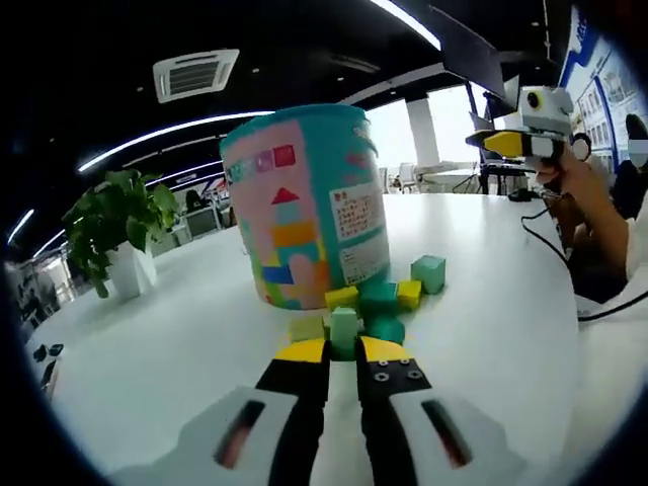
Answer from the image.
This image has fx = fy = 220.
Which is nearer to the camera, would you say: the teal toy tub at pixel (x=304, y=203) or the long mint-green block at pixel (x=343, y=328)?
The long mint-green block
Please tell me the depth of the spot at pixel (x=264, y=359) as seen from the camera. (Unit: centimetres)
15.9 cm
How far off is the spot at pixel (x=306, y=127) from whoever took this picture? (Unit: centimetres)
16.6 cm
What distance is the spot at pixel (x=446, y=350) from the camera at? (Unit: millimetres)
134 mm
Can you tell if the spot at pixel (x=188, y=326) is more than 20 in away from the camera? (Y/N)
N
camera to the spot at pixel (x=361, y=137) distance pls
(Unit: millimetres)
196 mm
